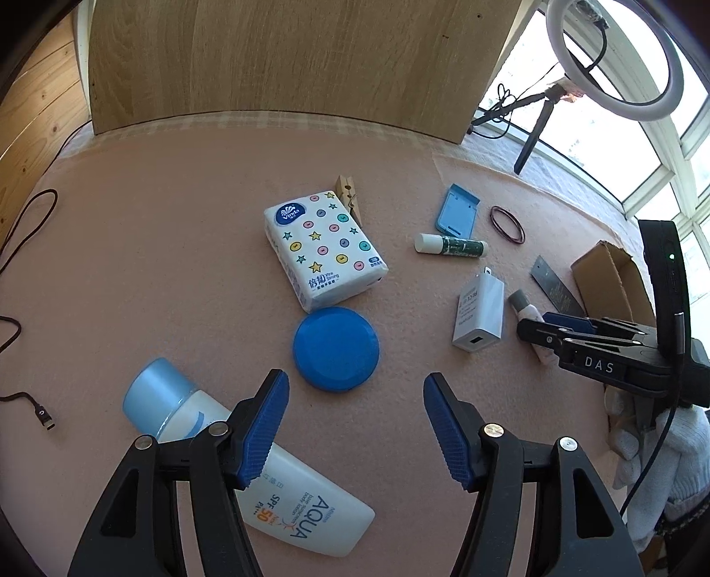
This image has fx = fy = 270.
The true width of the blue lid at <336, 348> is 0.051 m.
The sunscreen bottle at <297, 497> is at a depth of 0.104 m.
